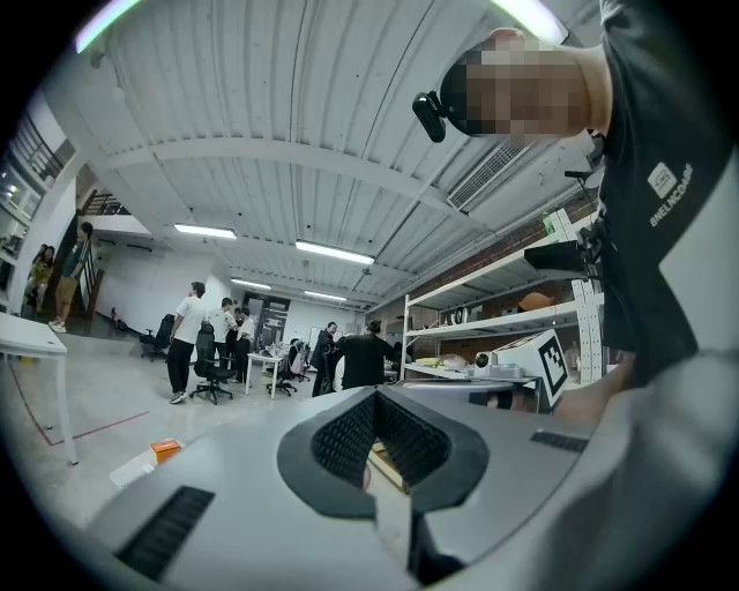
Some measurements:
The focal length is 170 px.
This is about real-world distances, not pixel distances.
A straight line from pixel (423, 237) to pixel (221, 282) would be 5.34 m long.
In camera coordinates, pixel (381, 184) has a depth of 1.51 m.
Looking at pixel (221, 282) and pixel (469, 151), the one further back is pixel (221, 282).
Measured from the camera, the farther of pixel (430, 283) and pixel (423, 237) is pixel (430, 283).
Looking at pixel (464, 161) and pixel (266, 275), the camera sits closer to pixel (464, 161).
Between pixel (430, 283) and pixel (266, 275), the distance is 4.46 m.
